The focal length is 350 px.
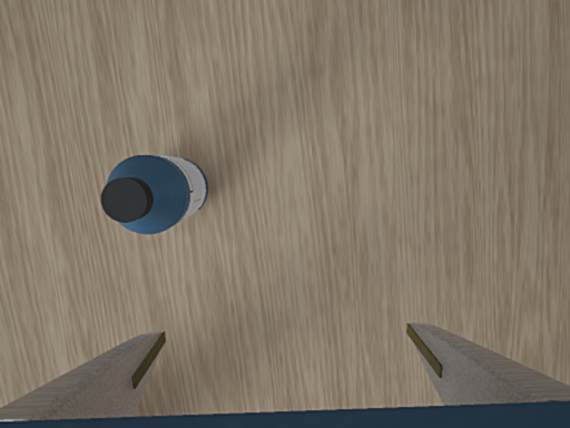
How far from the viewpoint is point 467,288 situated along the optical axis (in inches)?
15.18

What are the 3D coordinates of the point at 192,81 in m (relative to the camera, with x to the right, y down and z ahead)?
(-0.093, -0.132, 0.345)

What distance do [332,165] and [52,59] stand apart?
29.5 cm

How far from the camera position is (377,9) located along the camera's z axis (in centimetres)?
34.2

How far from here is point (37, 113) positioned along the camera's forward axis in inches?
13.55

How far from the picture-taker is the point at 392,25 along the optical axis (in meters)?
0.34

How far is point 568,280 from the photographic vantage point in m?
0.39

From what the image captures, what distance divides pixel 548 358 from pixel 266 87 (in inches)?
17.38

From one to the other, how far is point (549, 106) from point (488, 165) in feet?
0.28

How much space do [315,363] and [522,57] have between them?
0.39 metres

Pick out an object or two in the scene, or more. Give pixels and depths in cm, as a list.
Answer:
- bottle (154, 192): 24.5 cm

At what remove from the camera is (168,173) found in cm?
26.0

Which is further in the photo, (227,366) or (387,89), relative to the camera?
(227,366)

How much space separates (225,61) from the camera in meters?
0.34

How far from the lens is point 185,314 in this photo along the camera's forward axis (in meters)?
0.38

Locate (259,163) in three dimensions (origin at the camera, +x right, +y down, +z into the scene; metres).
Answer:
(-0.026, -0.053, 0.359)

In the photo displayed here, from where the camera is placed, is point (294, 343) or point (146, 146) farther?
point (294, 343)
